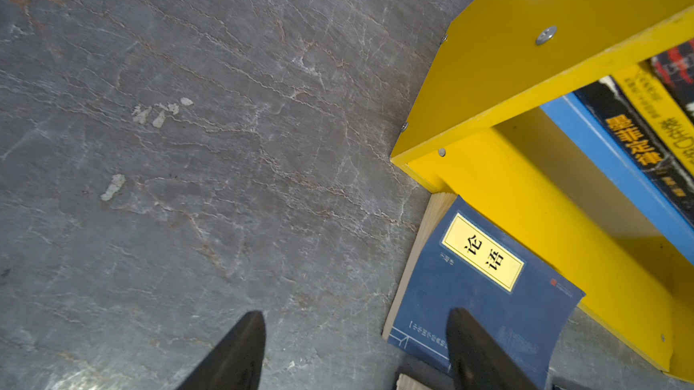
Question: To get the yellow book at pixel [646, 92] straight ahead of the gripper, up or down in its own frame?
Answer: up

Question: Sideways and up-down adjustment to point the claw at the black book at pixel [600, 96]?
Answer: right by 4.7 inches and up by 2.4 inches

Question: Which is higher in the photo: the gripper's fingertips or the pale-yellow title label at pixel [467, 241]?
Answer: the pale-yellow title label at pixel [467, 241]

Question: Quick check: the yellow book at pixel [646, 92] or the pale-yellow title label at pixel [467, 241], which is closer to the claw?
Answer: the yellow book

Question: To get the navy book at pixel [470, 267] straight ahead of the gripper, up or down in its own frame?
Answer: down

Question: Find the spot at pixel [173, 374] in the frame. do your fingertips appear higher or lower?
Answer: higher

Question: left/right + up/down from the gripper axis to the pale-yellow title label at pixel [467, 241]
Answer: right by 4.3 inches and down by 3.0 inches

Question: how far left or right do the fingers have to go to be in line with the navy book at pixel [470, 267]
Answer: right by 4.4 inches

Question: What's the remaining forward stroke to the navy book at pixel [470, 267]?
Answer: 4.9 inches

